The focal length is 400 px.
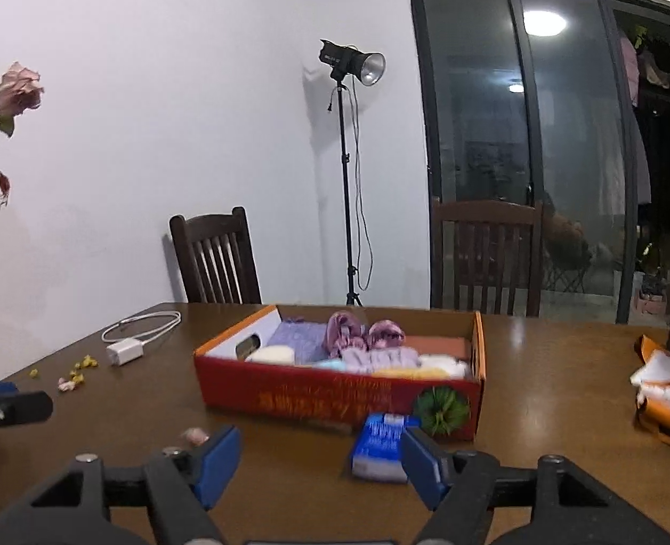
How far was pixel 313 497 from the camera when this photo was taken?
0.958ft

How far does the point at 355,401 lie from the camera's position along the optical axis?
38.3cm

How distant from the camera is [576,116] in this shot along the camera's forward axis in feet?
5.773

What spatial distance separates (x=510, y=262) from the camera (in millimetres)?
1349

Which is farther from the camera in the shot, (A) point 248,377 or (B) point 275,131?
(B) point 275,131

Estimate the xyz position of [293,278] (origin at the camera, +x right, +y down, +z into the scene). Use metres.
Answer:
(-0.199, 0.028, 1.896)

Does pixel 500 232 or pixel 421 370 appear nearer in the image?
pixel 421 370

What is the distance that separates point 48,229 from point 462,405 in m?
0.840

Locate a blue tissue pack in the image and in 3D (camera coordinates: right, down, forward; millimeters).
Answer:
(382,446), at (43, 151, 322)

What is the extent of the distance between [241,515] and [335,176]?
198.4 cm

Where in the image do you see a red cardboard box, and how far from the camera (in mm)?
[321, 393], 393 mm

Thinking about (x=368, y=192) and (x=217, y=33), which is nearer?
(x=217, y=33)

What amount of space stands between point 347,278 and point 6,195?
1854mm

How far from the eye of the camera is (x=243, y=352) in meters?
0.536

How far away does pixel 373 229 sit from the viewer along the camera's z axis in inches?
83.28

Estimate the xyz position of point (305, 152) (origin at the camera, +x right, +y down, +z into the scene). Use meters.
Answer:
(-0.150, -0.639, 2.035)

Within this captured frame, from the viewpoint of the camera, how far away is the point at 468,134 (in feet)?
6.562

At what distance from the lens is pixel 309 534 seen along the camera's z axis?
249 millimetres

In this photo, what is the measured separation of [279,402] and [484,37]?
7.379 ft
